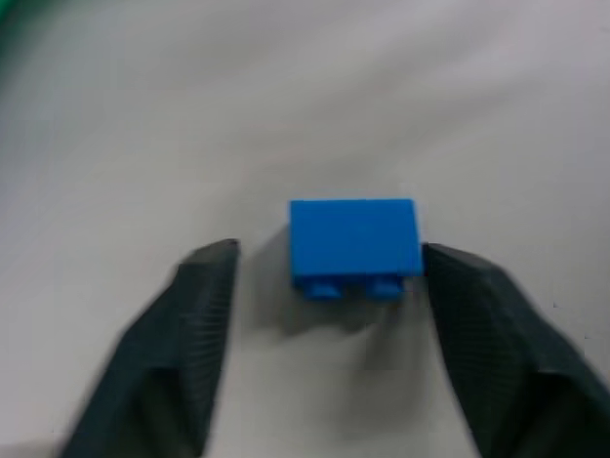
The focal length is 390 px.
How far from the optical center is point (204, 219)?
112 mm

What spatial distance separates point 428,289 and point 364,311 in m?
0.018

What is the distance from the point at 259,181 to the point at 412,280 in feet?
0.174

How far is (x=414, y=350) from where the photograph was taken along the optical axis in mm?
99

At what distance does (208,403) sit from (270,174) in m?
0.067

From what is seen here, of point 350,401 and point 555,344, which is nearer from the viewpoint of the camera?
point 555,344

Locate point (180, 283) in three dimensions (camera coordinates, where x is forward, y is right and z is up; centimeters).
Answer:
(7.6, -2.5, -1.1)

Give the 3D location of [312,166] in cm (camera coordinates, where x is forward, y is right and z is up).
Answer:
(11.8, 0.2, 1.9)

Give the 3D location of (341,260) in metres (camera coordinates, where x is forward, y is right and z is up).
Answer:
(0.091, 0.008, -0.007)

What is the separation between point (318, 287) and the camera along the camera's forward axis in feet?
0.310

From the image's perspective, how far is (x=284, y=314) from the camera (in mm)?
104

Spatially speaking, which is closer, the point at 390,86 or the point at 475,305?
the point at 475,305

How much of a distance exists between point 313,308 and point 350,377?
0.020 meters

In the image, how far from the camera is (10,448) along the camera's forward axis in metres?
0.093

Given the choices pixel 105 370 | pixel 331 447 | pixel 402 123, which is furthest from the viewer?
pixel 402 123

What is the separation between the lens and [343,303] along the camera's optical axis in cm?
10.4

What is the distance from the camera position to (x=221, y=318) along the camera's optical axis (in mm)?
88

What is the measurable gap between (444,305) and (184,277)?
0.206 ft

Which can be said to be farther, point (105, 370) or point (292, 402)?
point (292, 402)

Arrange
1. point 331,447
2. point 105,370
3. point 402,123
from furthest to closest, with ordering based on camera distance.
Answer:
point 402,123 > point 331,447 > point 105,370

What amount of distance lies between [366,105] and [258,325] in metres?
0.077

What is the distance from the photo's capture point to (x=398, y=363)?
0.324 ft

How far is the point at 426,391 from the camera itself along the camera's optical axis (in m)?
0.095
